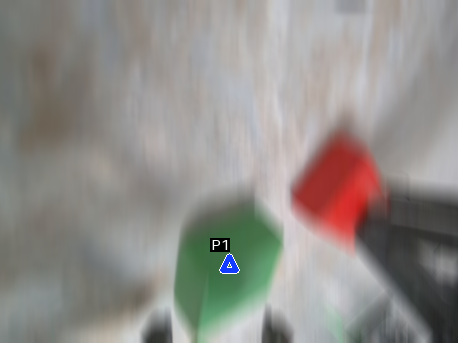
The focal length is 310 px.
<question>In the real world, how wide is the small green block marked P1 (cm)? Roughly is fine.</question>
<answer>4</answer>
